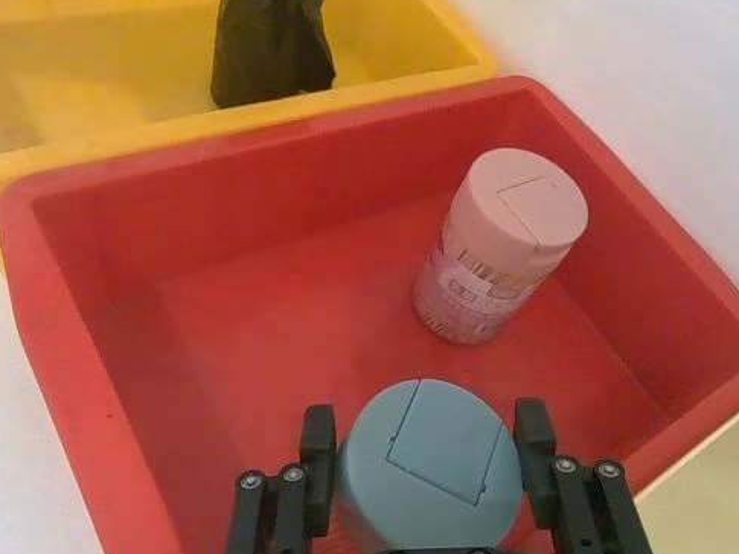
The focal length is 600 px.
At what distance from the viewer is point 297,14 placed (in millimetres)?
271

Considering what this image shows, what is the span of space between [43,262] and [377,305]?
0.140 m

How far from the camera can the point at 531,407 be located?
15.8cm

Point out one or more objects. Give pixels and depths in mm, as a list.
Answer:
- grey-blue canister (422, 463): 150 mm

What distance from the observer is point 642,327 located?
0.899ft

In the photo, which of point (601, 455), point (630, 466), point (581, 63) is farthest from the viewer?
point (581, 63)

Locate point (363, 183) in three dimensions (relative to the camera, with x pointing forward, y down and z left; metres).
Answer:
(0.277, -0.043, 0.002)

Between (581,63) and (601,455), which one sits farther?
(581,63)

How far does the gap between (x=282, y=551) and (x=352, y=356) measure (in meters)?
0.144

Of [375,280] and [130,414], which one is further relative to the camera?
[375,280]

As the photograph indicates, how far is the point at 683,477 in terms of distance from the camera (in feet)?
0.843

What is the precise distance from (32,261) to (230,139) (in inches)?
3.11

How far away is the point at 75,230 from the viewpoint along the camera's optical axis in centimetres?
20.7

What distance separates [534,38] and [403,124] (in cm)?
9.7

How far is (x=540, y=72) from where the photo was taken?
302mm

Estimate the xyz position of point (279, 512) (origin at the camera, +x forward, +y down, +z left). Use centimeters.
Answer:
(13.1, 5.2, 2.0)

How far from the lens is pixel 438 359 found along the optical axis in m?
0.268

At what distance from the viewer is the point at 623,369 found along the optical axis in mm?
287
